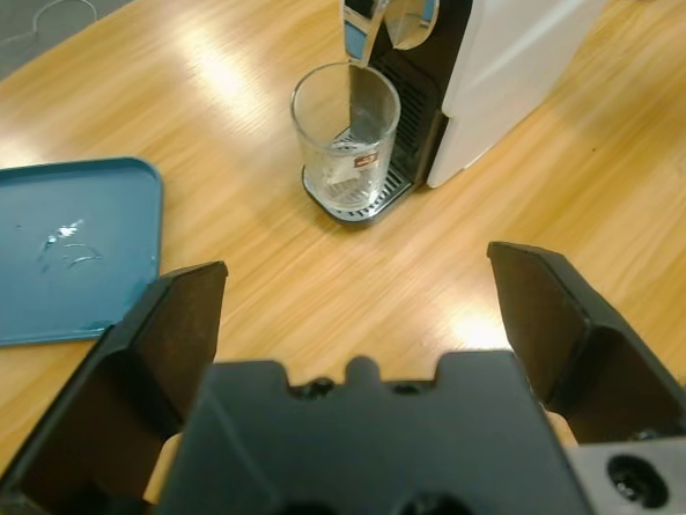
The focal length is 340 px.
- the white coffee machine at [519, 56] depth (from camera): 23.2 cm.
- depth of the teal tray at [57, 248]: 31.5 cm.
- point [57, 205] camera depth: 33.1 cm.
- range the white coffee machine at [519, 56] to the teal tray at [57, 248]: 40.1 cm.
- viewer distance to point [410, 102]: 24.5 cm.
